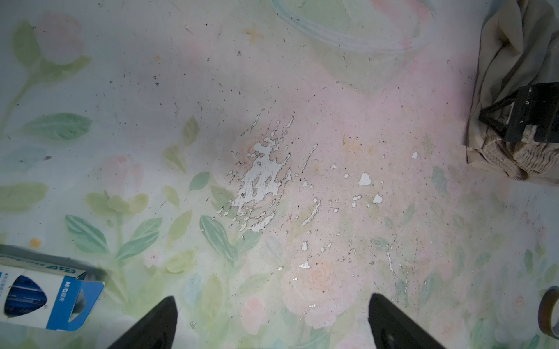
Prompt: Point (317, 115) is less than 47 centimeters from camera, true? Reply YES or NO.
Response: YES

Prompt: Tell me how far it is between point (198, 77) and point (117, 321).
Response: 26 centimeters

Prompt: Who's farther from the camera here, point (198, 77) or point (467, 119)?
Response: point (467, 119)

Prompt: Distance of point (270, 150) from the lens?
Response: 25 centimeters

Prompt: How far is it from point (270, 150) over to point (337, 316)?
Response: 24 centimeters

